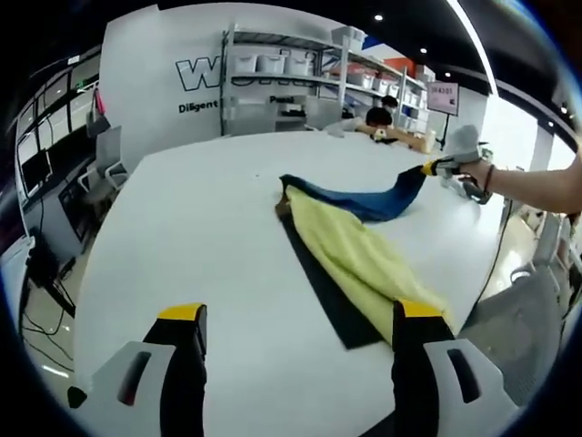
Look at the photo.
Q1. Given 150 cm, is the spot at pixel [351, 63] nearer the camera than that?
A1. No.

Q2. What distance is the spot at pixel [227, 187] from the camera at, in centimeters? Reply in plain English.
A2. In camera coordinates, the spot at pixel [227, 187] has a depth of 48 cm.

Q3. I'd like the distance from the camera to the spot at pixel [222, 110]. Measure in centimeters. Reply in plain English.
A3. From the lens, the spot at pixel [222, 110] is about 216 cm away.

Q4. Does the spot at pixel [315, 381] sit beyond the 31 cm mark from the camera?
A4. No.

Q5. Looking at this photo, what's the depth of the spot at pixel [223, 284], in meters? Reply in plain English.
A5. Relative to the camera, the spot at pixel [223, 284] sits at a depth of 0.25 m.

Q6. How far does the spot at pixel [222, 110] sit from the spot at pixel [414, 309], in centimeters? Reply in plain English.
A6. The spot at pixel [414, 309] and the spot at pixel [222, 110] are 276 cm apart.

